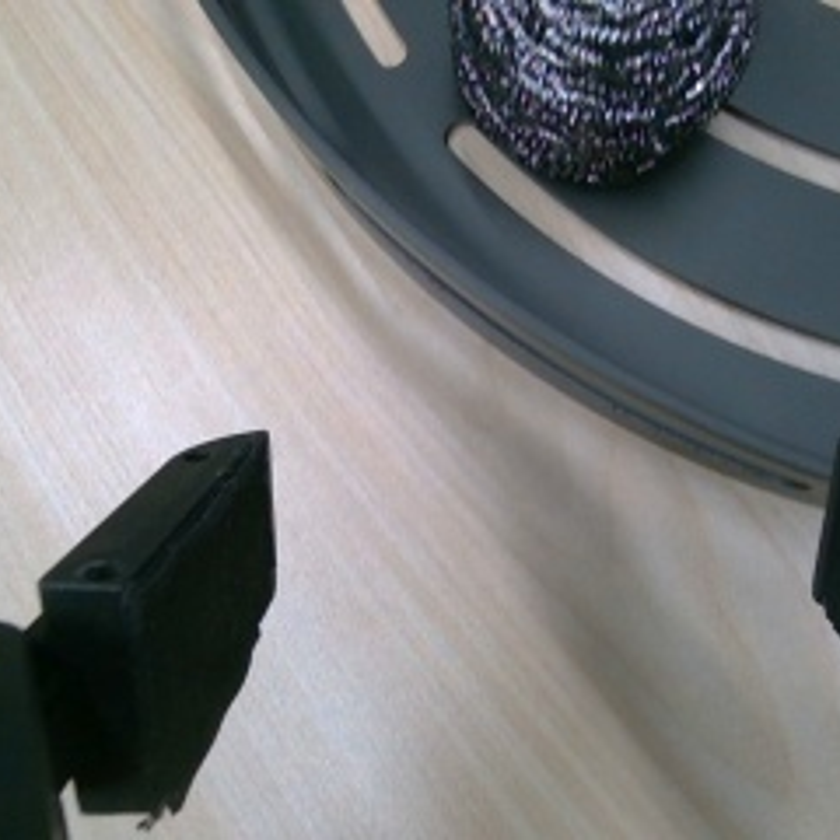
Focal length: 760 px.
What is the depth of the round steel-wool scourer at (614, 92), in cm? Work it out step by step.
Real span ≈ 5.3 cm
Opposite edges: (463, 92), (729, 92)
Span in the image = 729 - 463 = 266 px
Distance = focal length · real span / span in the image = 760 · 5.3 / 266 = 15.1 cm
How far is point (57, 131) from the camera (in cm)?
18.6
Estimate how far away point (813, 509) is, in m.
0.161
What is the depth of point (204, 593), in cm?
7.6
